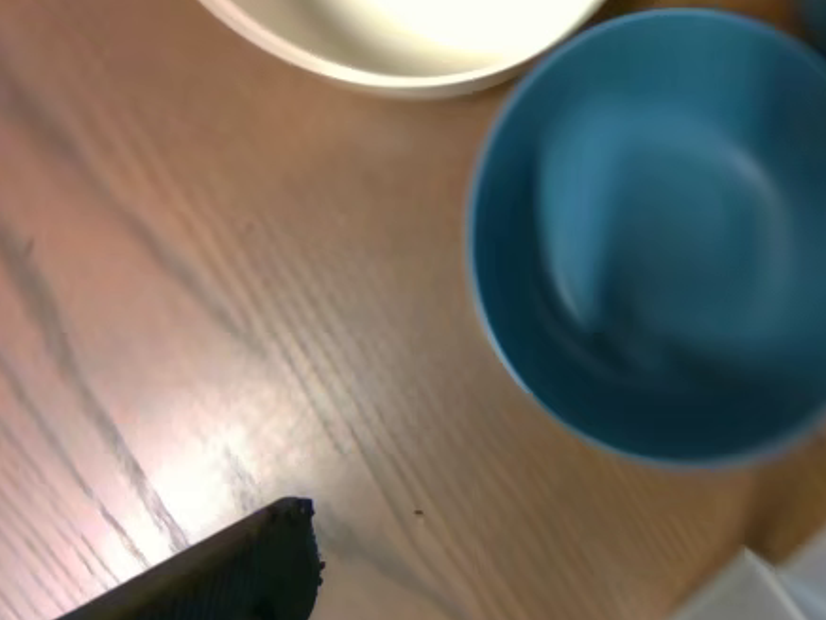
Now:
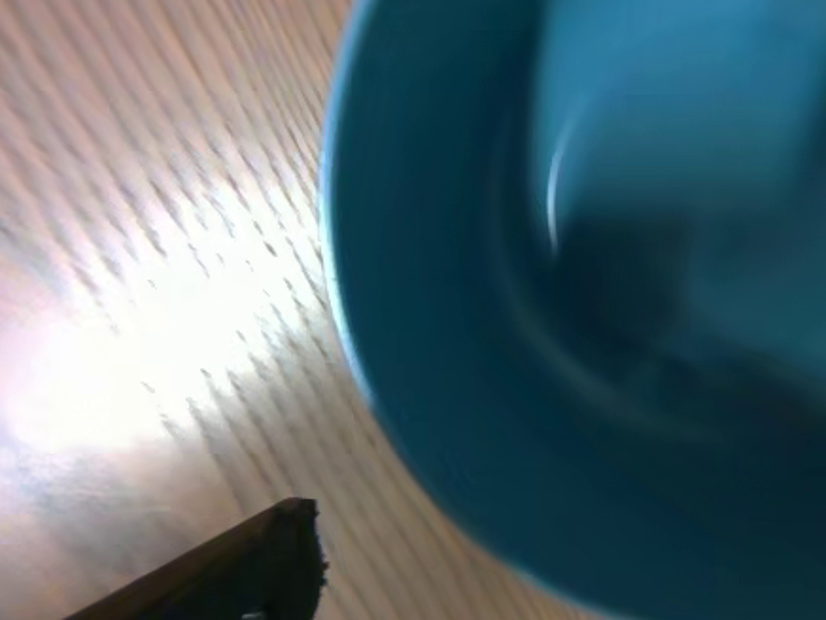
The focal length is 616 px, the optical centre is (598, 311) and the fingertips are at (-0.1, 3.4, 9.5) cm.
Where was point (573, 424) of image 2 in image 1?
[593, 393]
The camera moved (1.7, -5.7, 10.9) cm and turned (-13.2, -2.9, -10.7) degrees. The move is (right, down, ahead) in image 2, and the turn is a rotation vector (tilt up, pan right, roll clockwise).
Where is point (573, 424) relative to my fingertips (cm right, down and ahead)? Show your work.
Same point in image 1: (593, 393)
Lens distortion: small
With the camera's turn undone = (593, 393) rotated by (13.2, 2.9, 10.7) degrees = (622, 252)
Disparity in y = 252 − 424 = -172 px
Pixels from centre = 252 − 311 = -59 px
Depth = (focal length × move down − pixels from centre × move ahead) ÷ disparity = (616 × (-5.7) − (-59) × 10.9) ÷ (-172) = (-3511.2 − (-643.1)) ÷ (-172) = -2868.1 ÷ (-172) = 16.7 cm
Right of the camera = (x − centre x) × depth ÷ focal length = (573 − 598) × 16.7 ÷ 616 = -0.7 cm
Down from the camera = (y − centre y) × depth ÷ focal length = (424 − 311) × 16.7 ÷ 616 = 3.1 cm
From the fingertips = (right, down, depth) − fingertips = (-0.7, 3.1, 16.7) − (-0.1, 3.4, 9.5) = (-0.6, -0.3, 7.2) cm
Between the fingers? no
